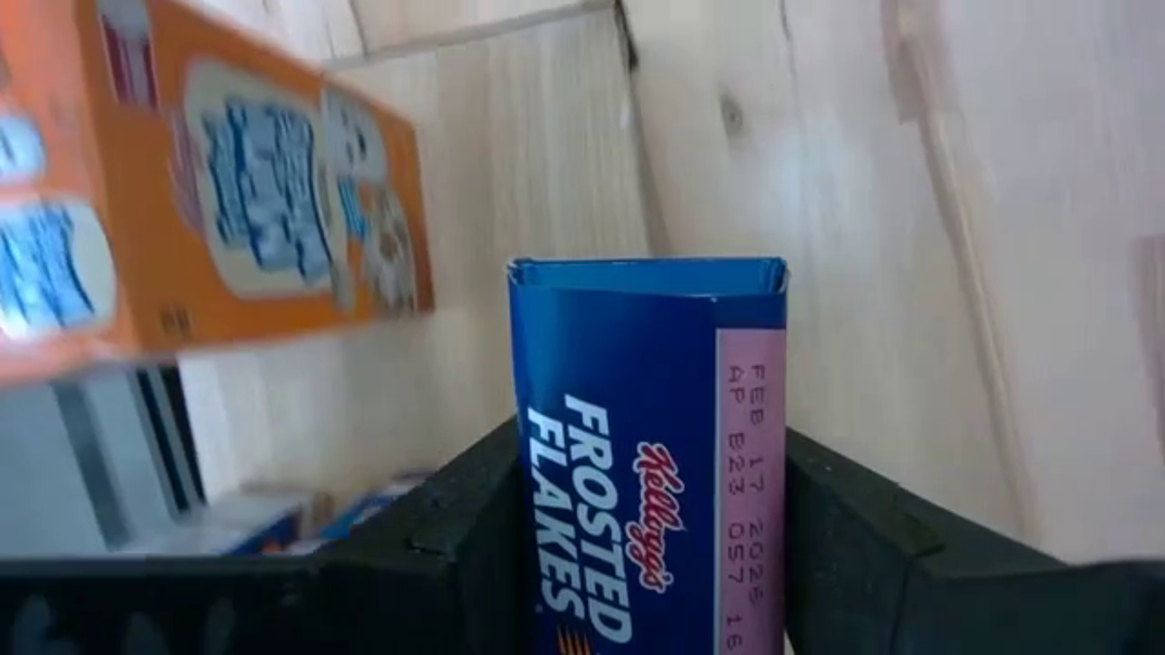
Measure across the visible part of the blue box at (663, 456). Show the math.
True size: about 3.5 cm
Edge pixels: (521, 456), (783, 456)
Apparent size = 783 - 521 = 262 px
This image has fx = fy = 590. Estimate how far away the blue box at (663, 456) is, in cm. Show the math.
Distance from the camera = focal length * true size / apparent size = 590 * 3.5 / 262 = 7.9 cm
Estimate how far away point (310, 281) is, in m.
0.149
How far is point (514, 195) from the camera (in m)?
0.212
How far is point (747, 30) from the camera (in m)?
0.234
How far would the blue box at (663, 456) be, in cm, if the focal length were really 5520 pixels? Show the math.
Distance from the camera = focal length * true size / apparent size = 5520 * 3.5 / 262 = 73.7 cm
